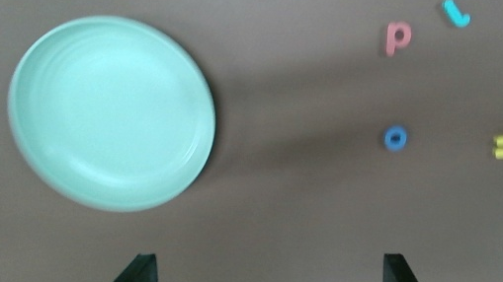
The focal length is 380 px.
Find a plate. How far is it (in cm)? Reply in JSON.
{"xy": [111, 103], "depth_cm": 39.3}
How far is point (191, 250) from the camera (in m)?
0.45
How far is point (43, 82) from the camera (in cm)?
37.7
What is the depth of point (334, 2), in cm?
38.5
